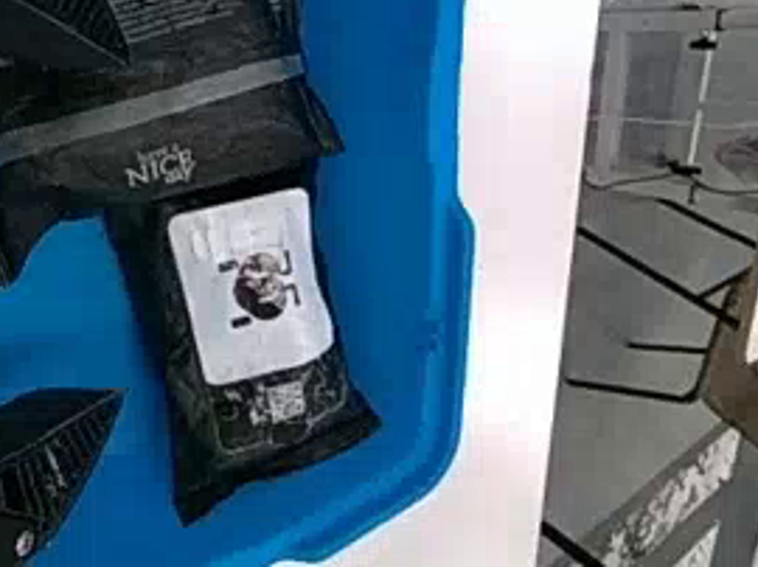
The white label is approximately 50 mm in width.
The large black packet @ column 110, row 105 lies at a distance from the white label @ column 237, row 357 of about 100 mm.
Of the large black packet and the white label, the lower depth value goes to the large black packet.
